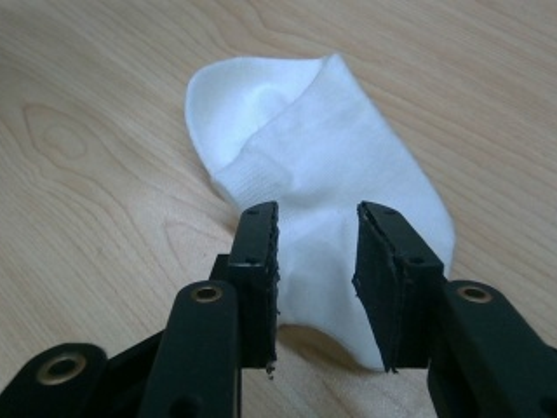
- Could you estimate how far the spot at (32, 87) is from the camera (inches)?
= 7.2
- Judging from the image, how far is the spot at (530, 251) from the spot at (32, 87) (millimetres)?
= 229
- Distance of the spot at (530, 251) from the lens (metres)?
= 0.139
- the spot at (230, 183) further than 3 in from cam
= Yep.
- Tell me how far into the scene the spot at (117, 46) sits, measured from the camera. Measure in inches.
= 7.8
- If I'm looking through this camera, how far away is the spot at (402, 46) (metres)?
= 0.197
